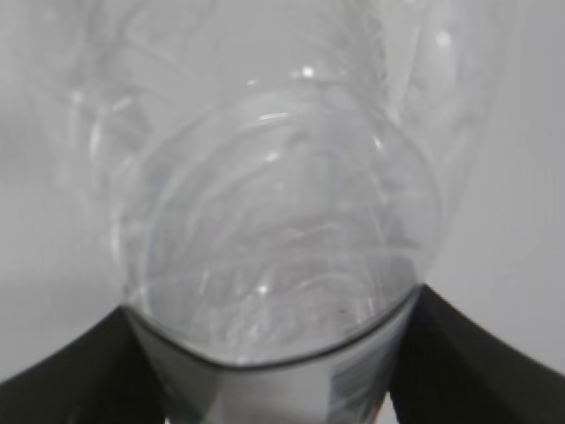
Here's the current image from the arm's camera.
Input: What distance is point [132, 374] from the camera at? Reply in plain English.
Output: About 8 cm from the camera.
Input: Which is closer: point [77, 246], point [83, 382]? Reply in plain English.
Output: Point [83, 382] is closer to the camera.
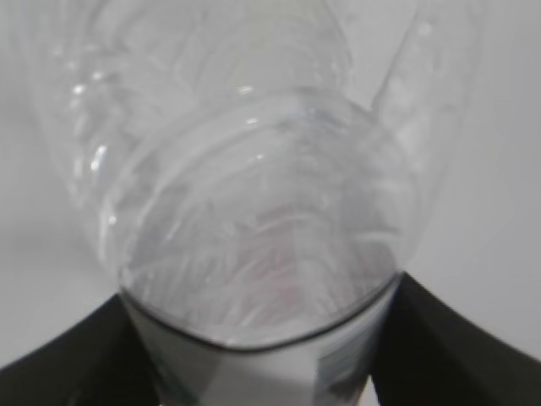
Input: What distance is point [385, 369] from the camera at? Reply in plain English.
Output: About 9 cm from the camera.
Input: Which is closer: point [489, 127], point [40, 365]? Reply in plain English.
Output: Point [40, 365] is closer to the camera.
